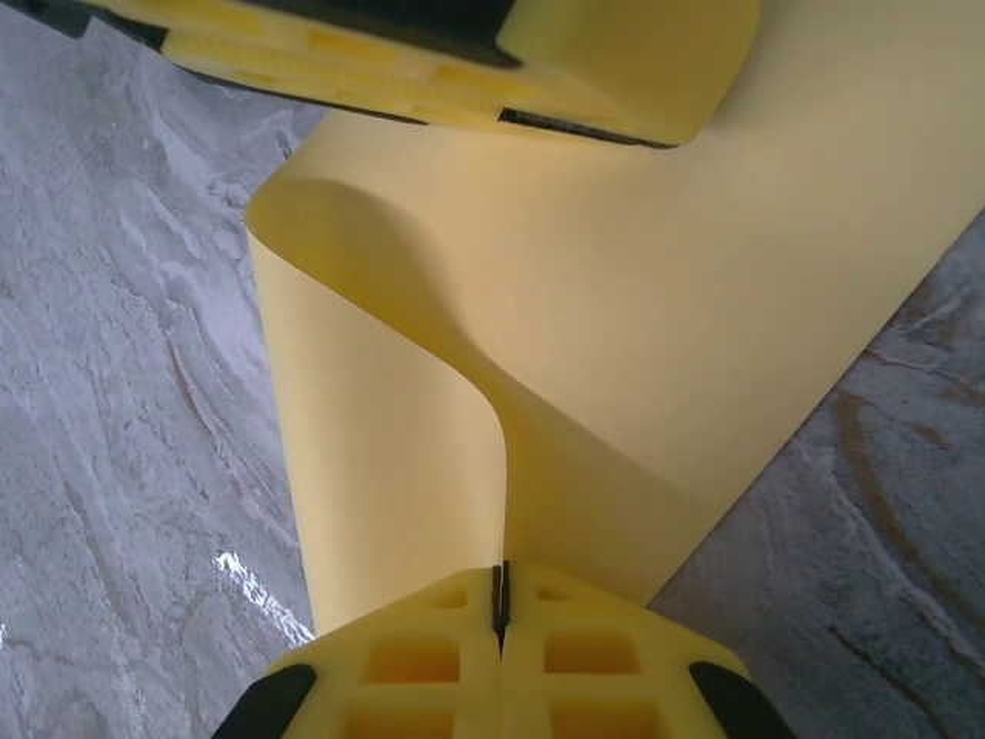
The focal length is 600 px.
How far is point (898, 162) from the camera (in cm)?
7.1
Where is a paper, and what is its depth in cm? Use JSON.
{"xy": [644, 311], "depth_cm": 8.5}
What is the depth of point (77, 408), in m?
0.158
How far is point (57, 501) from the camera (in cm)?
16.4
